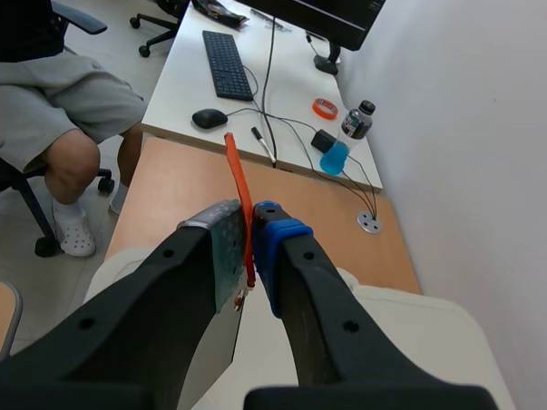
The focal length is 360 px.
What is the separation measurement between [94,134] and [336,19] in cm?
86.6

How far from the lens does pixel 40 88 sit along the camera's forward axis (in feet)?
3.325

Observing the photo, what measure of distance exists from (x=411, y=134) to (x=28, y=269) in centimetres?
135.1

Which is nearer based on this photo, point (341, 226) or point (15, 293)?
point (15, 293)

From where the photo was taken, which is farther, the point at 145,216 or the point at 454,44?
the point at 454,44

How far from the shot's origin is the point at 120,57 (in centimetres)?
219.3

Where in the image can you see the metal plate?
(213, 350)

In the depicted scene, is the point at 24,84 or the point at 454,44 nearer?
the point at 454,44

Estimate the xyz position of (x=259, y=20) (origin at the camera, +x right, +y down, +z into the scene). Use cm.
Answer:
(-6.0, -81.0, 155.3)

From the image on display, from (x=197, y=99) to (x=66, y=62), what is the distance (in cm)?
42.6

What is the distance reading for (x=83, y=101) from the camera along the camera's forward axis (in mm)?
1071

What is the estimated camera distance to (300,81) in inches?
51.27

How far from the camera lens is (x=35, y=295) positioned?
1.214 meters

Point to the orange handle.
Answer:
(239, 187)

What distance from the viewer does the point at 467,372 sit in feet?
1.505

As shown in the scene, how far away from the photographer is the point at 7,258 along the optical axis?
49.44 inches

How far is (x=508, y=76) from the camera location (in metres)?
0.722

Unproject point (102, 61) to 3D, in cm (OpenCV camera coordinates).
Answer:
(-101.0, -85.3, 211.5)

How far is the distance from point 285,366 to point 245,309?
0.249ft
